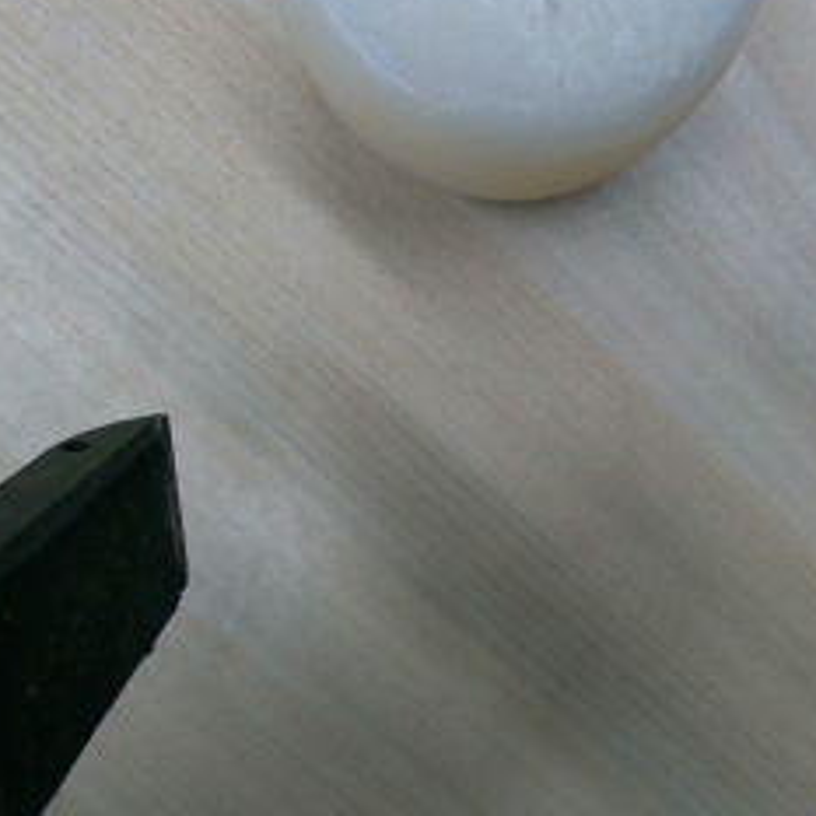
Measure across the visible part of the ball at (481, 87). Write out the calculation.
Real span ~ 5.0 cm
Edge pixels: (320, 87), (709, 87)
Span in pixels = 709 - 320 = 389 px
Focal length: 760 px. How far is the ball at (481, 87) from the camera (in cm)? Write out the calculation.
Depth = focal length * real span / span in pixels = 760 * 5.0 / 389 = 9.8 cm
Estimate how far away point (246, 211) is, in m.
0.126
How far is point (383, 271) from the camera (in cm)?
12.9
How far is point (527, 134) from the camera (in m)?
0.095
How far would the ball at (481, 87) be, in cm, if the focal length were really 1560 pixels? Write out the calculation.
Depth = focal length * real span / span in pixels = 1560 * 5.0 / 389 = 20.1 cm
